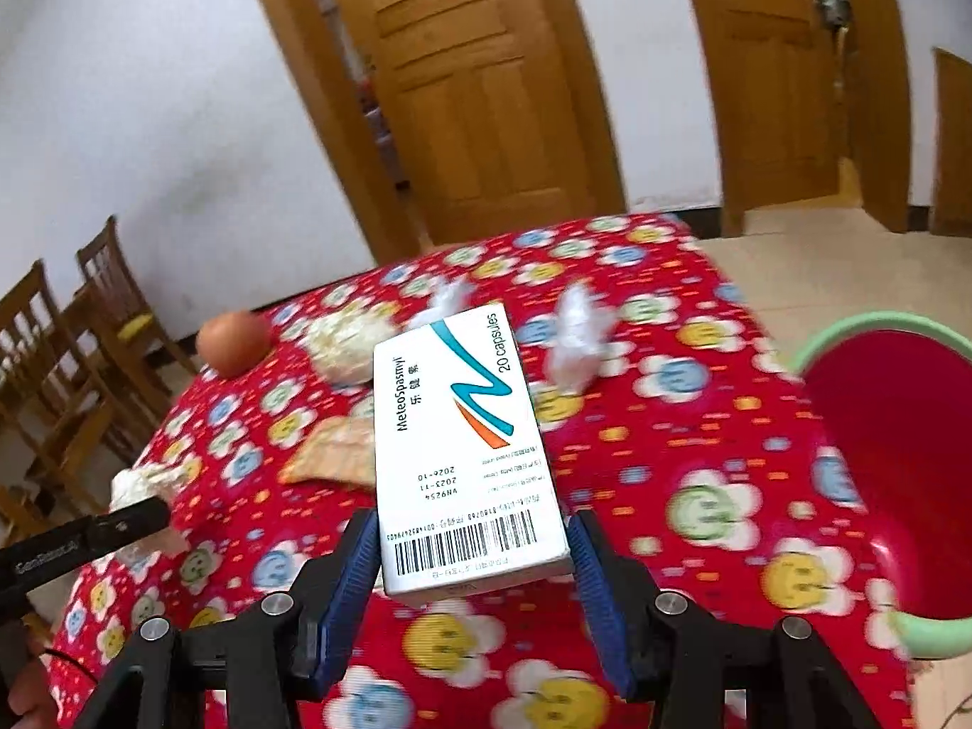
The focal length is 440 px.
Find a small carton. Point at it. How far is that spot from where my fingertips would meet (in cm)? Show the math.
Where the fingertips would meet: at (483, 526), depth: about 12.9 cm
Small carton: at (471, 516), depth: about 10.6 cm
Ahead = object depth - fingertip depth = 10.6 - 12.9 = -2.3 cm
Right of the fingertips: about -0.3 cm
Down from the fingertips: about -0.9 cm
Straight-line distance = sqrt(ahead^2 + right^2 + down^2) = sqrt((-2.3)^2 + (-0.3)^2 + (-0.9)^2) = 2.5 cm
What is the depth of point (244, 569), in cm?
21.7
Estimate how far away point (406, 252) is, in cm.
172.4
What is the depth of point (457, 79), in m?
1.334
